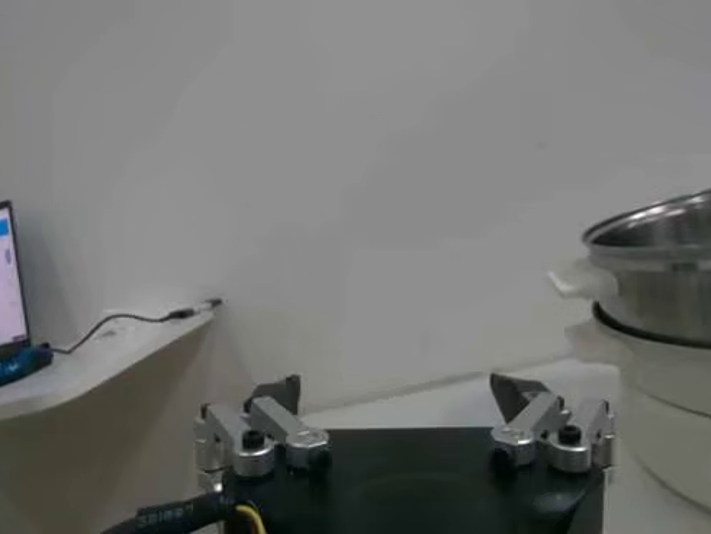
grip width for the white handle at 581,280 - 0.056 m
